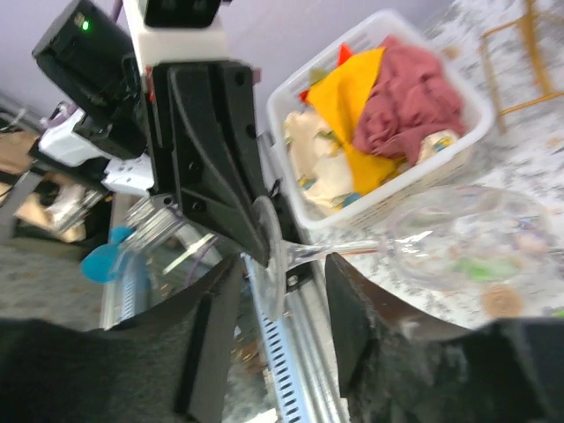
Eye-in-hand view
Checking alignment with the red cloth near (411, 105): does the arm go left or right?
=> right
